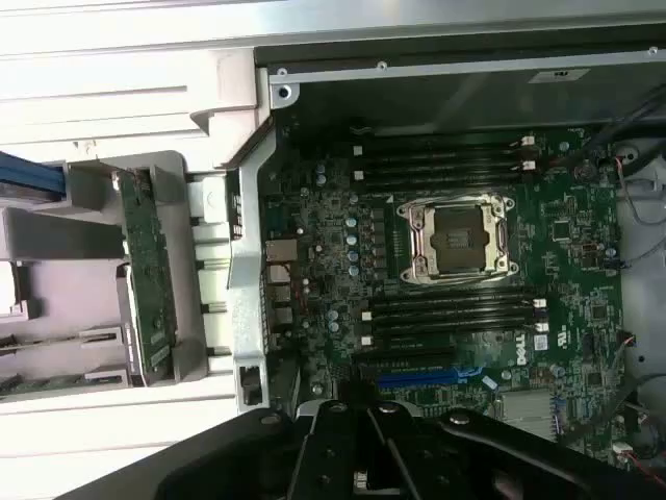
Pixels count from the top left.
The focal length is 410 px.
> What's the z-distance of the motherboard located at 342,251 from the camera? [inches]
13.9 in.
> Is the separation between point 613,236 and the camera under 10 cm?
No.
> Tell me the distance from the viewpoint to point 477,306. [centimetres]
35.2 cm.
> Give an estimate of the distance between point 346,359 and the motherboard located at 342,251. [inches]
3.7 in.
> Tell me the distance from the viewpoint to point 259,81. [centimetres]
20.4 cm.
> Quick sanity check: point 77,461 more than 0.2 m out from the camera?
Yes.
